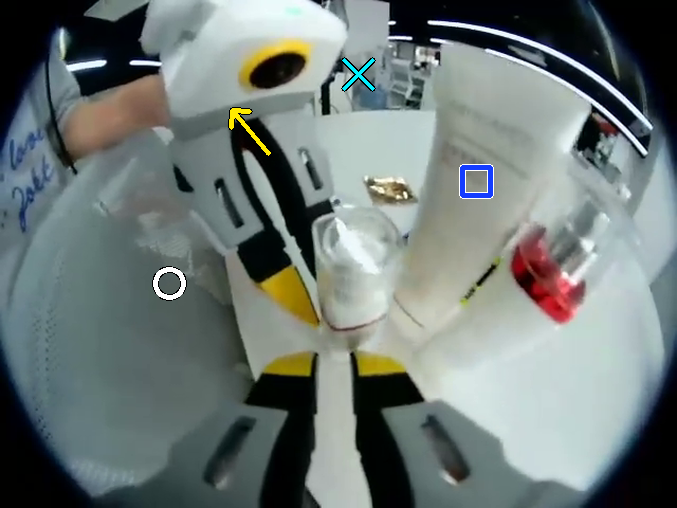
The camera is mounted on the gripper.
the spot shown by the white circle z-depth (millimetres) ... 198
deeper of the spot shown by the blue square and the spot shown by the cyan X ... spot shown by the cyan X
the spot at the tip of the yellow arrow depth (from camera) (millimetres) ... 74
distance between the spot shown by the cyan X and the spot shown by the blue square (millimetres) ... 4416
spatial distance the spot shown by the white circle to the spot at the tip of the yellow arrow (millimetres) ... 212
